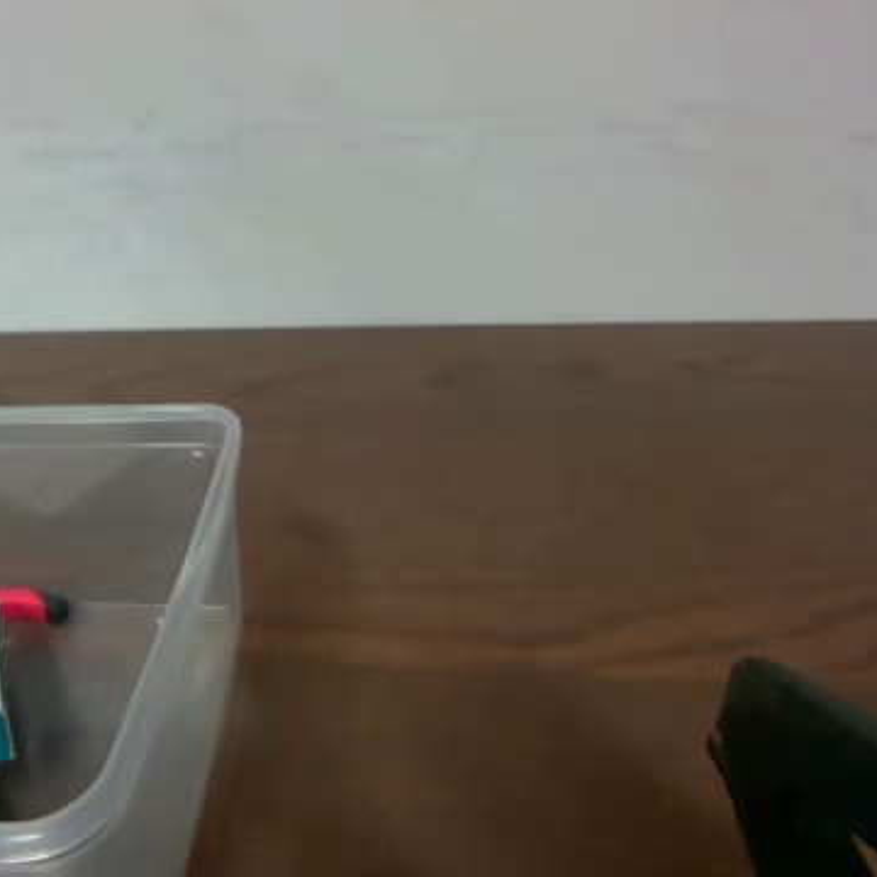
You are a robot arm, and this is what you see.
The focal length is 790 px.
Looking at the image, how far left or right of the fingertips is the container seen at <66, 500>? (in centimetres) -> 11.5 left
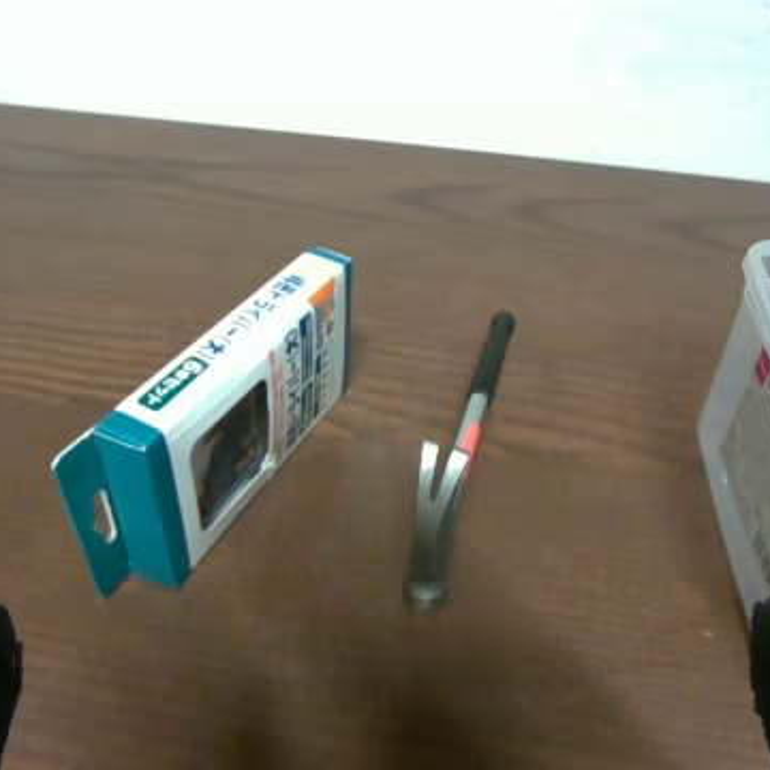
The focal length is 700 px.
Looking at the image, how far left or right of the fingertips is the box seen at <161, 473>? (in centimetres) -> 7.9 left
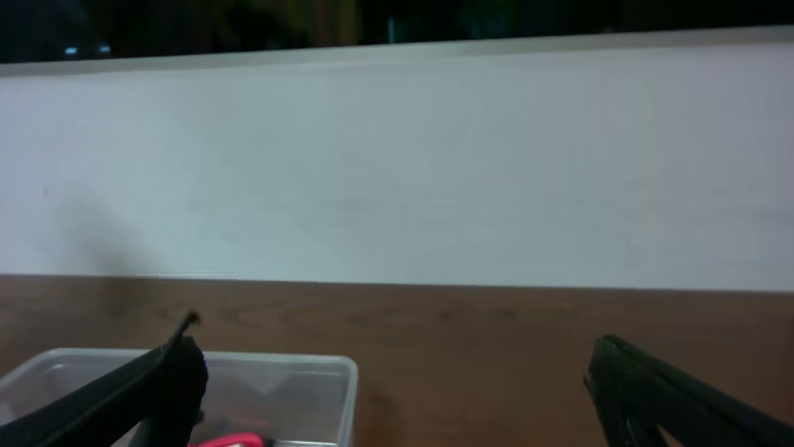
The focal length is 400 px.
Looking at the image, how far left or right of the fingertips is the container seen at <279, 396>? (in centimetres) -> 10.9 left
